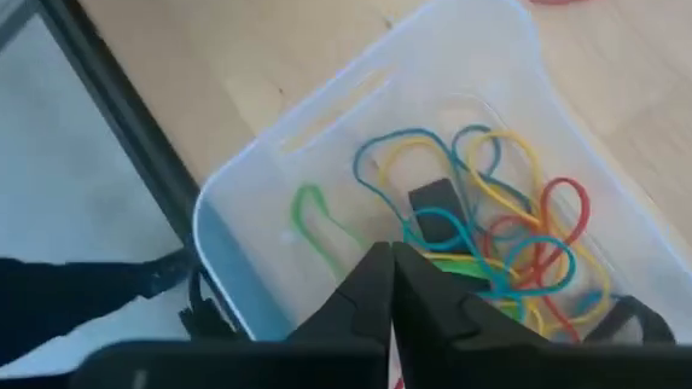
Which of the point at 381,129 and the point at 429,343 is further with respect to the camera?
the point at 381,129

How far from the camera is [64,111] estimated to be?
25.4 cm

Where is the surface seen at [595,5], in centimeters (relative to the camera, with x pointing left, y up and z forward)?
(-11.8, 8.9, 18.3)

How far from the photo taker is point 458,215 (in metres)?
0.172

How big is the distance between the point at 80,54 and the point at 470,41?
0.782 ft

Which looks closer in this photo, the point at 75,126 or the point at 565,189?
the point at 565,189

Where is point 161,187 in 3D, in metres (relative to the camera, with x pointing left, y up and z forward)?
(0.110, 0.004, 0.235)

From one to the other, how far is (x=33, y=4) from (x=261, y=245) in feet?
0.727

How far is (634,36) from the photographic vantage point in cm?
17.9

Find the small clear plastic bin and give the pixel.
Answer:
[271, 174]

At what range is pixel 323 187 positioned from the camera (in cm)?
21.5

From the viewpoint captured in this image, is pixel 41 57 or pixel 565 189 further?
pixel 41 57

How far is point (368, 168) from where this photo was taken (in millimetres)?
208

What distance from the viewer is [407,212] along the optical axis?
0.203 metres

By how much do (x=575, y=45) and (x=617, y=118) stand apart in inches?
1.58

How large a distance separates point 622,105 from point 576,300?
9.4cm

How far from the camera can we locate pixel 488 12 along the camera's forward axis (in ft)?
0.638

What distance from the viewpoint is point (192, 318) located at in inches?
7.91
